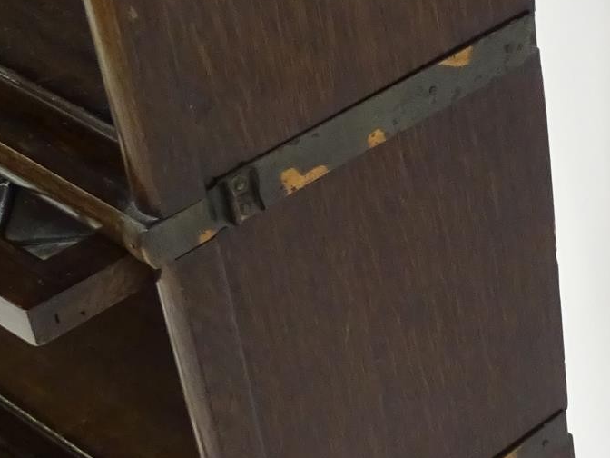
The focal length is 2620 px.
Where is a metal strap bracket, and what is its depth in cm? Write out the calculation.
Pixel: (339, 143)
Opposite edges: (140, 256), (536, 34)
Apparent span = √((536 − 140)² + (256 − 34)²) = 454 px
Real span ≈ 24.1 cm
Depth = focal length × real span / apparent span = 2620 × 24.1 / 454 = 139.1 cm
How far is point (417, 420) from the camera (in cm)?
154.0
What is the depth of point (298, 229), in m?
1.396
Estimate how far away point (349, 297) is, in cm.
144.8
